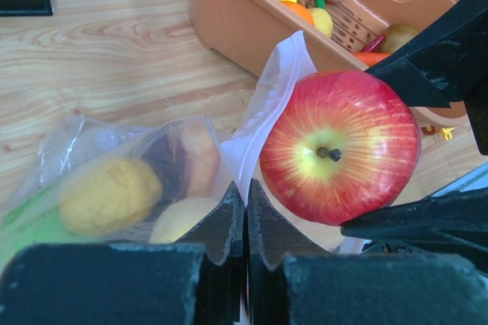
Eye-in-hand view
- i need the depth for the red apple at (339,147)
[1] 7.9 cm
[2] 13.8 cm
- 2
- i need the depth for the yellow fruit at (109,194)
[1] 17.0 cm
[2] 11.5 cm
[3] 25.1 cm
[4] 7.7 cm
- 3
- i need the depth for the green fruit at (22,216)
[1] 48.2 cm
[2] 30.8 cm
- 2
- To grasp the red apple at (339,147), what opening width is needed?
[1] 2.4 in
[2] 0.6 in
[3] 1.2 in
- 1
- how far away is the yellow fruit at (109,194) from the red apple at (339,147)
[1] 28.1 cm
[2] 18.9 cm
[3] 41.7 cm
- 2
